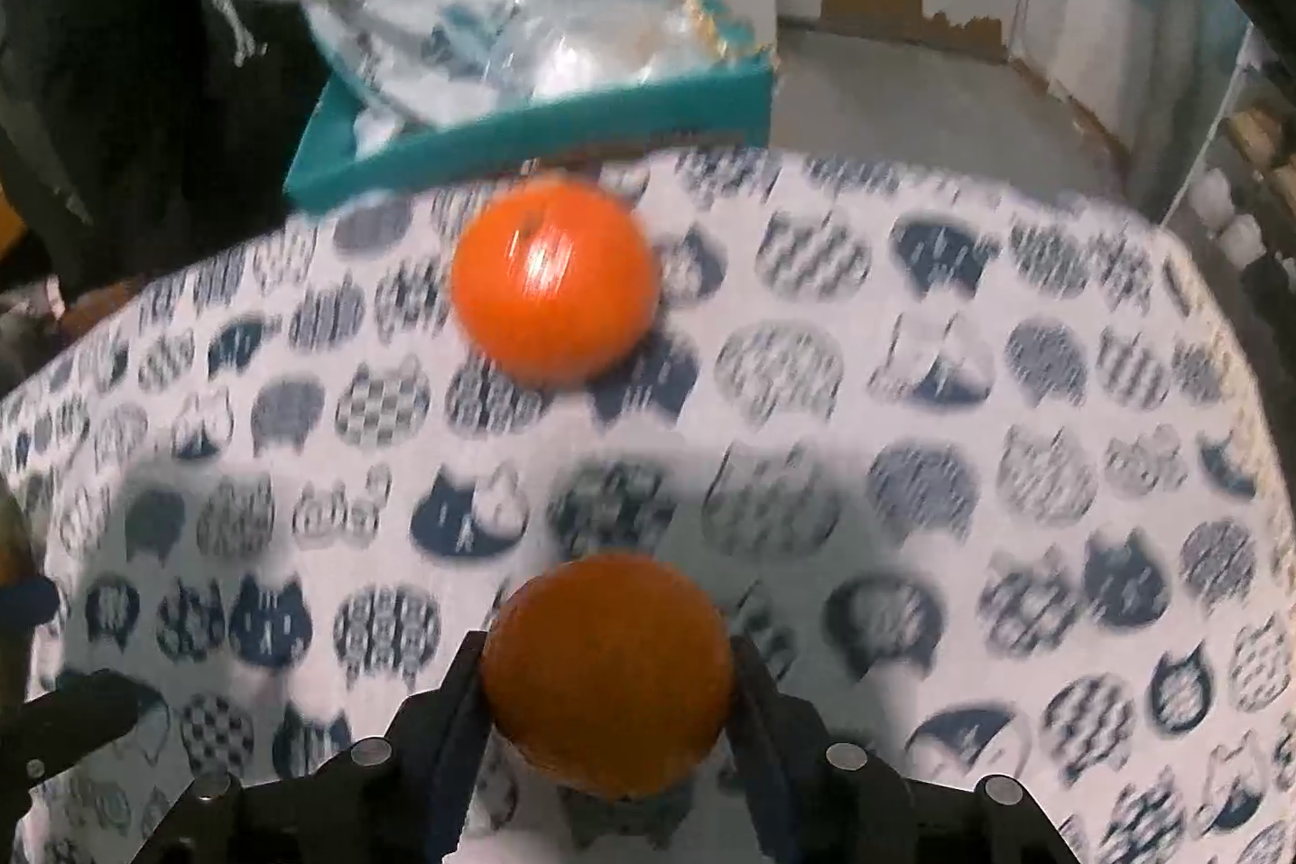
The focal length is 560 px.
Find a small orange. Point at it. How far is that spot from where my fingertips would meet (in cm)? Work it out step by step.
Where the fingertips would meet: pixel (609, 664), depth ≈ 12.9 cm
Small orange: pixel (606, 669), depth ≈ 8.7 cm
Ahead = object depth - fingertip depth = 8.7 - 12.9 = -4.2 cm
Right of the fingertips ≈ -0.1 cm
Down from the fingertips ≈ -1.1 cm
Distance = √(ahead² + right² + down²) = √((-4.2)² + (-0.1)² + (-1.1)²) = 4.3 cm
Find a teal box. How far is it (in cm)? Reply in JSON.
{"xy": [721, 106], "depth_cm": 29.2}
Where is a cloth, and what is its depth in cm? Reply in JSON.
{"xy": [952, 441], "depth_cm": 16.3}
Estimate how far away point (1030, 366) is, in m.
0.161
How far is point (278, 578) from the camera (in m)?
0.182
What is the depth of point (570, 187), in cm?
15.0
